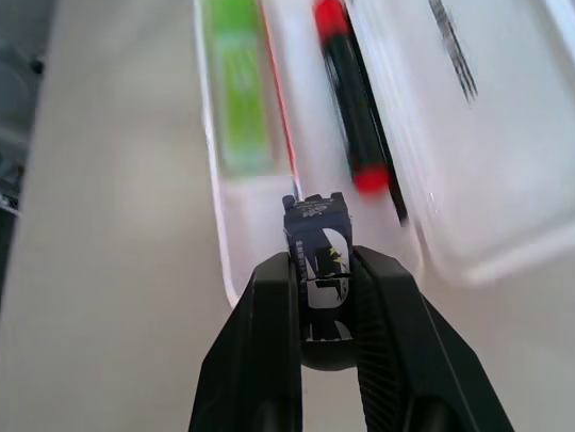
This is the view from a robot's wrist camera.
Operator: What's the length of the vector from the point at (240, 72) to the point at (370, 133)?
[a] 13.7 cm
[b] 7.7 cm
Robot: b
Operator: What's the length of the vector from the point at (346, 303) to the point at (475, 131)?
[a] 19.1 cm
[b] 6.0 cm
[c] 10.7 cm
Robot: c
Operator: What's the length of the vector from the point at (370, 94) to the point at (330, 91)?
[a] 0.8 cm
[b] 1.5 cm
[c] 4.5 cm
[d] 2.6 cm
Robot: d
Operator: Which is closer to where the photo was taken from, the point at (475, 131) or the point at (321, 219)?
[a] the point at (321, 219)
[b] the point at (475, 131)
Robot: a
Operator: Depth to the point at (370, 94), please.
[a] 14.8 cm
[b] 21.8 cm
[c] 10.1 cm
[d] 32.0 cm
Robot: b
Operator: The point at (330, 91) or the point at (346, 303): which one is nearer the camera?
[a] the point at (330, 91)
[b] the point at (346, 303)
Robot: b
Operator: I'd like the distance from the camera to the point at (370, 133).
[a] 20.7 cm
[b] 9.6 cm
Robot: a
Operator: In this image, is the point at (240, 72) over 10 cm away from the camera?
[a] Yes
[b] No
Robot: a
